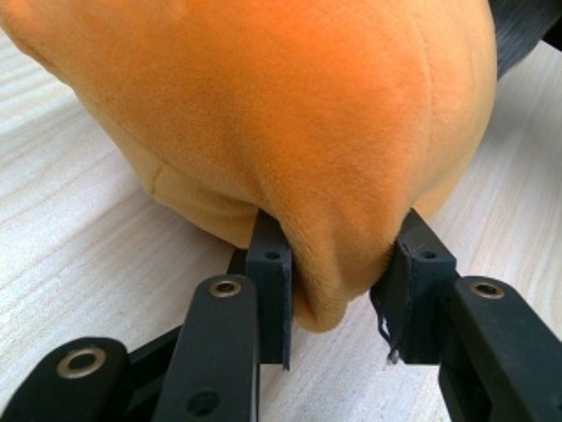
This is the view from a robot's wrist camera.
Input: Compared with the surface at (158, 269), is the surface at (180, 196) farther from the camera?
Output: no
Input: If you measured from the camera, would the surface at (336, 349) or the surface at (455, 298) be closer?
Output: the surface at (455, 298)
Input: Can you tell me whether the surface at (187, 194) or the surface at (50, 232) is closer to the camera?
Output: the surface at (187, 194)
